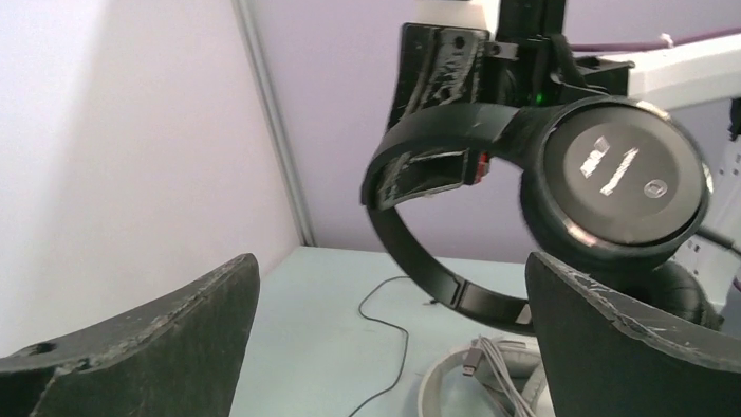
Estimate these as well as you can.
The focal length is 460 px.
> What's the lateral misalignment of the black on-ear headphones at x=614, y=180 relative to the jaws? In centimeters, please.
Right by 8.1 cm
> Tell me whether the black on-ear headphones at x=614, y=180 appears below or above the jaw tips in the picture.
Above
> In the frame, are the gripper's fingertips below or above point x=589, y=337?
Above
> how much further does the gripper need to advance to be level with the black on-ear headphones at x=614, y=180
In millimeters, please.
31 mm
